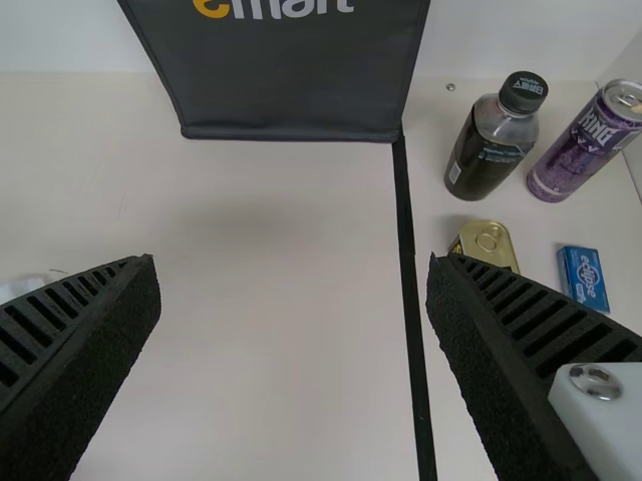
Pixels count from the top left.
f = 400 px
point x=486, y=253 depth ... 0.42 meters
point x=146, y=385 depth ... 0.41 meters
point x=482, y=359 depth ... 0.08 meters
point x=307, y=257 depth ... 0.47 meters
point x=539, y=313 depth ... 0.08 meters
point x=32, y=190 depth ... 0.50 meters
